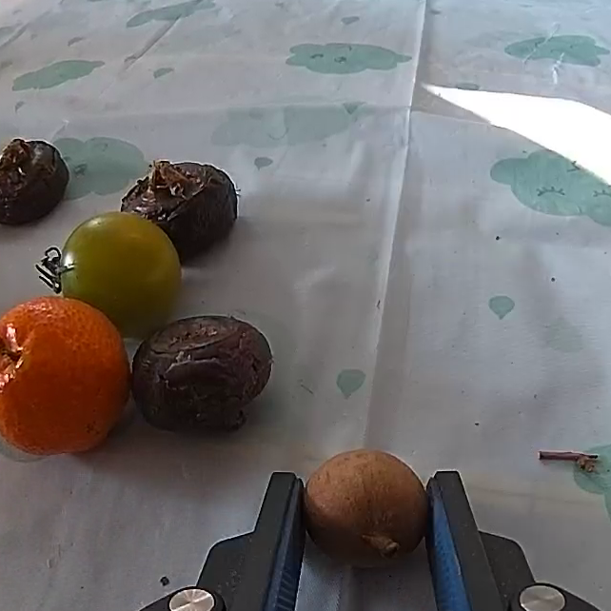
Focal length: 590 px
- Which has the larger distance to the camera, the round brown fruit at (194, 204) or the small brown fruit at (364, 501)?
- The round brown fruit
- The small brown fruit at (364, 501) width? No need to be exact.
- 1in
